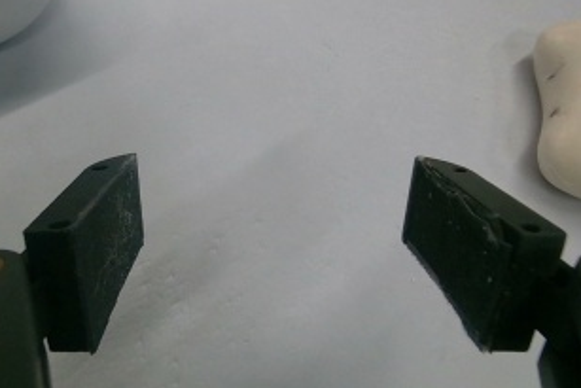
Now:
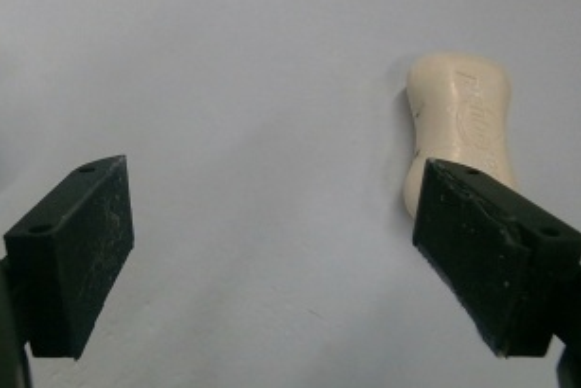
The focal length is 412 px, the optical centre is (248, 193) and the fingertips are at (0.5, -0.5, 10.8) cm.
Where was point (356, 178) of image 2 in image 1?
[480, 132]
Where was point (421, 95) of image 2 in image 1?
[558, 56]
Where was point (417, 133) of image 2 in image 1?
[543, 96]
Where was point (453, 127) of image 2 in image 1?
out of view
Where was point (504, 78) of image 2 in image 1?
out of view
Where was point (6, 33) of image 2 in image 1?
out of view
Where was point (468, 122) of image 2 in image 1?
out of view
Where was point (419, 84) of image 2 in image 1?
[555, 46]
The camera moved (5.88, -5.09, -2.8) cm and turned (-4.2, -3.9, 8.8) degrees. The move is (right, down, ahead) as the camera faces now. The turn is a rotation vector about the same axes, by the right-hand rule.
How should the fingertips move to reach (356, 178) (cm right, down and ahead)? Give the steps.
Match in image 1: (480, 132)
Lens distortion: small
Without the rotation = (480, 132) rotated by (4.2, 3.9, -8.8) degrees = (507, 58)
Shift in x = 507 - 356 = 151 px
Pixels from centre = 507 - 248 = 259 px
Depth = (focal length * move right - pixels from centre * move ahead) / shift = (412 * 5.88 - 259 * (-2.8)) / 151 = (2422.56 - (-725.2)) / 151 = 3147.76 / 151 = 20.8 cm
Right of the camera = (x - centre x) * depth / focal length = (356 - 248) * 20.8 / 412 = 5.5 cm
Down from the camera = (y - centre y) * depth / focal length = (178 - 193) * 20.8 / 412 = -0.8 cm
Offset = (right, down, depth) - fingertips = (5.5, -0.8, 20.8) - (0.5, -0.5, 10.8) = (5.0, -0.3, 10.0) cm
Between the fingers? no
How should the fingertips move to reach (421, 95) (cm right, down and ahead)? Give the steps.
Match in image 1: (558, 56)
Lens distortion: small
Without the rotation = (558, 56) rotated by (4.2, 3.9, -8.8) degrees = (586, -40)
Shift in x = 586 - 421 = 165 px
Pixels from centre = 586 - 248 = 338 px
Depth = (focal length * move right - pixels from centre * move ahead) / shift = (412 * 5.88 - 338 * (-2.8)) / 165 = (2422.56 - (-946.4)) / 165 = 3368.96 / 165 = 20.4 cm
Right of the camera = (x - centre x) * depth / focal length = (421 - 248) * 20.4 / 412 = 8.6 cm
Down from the camera = (y - centre y) * depth / focal length = (95 - 193) * 20.4 / 412 = -4.9 cm
Offset = (right, down, depth) - fingertips = (8.6, -4.9, 20.4) - (0.5, -0.5, 10.8) = (8.1, -4.4, 9.6) cm
Between the fingers? no
